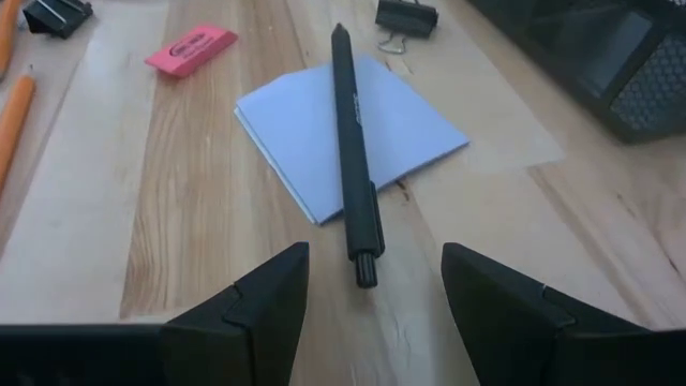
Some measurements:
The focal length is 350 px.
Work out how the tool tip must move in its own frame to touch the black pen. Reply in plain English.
0.2 in to the left, 1.0 in up and 1.2 in forward to reach the black pen.
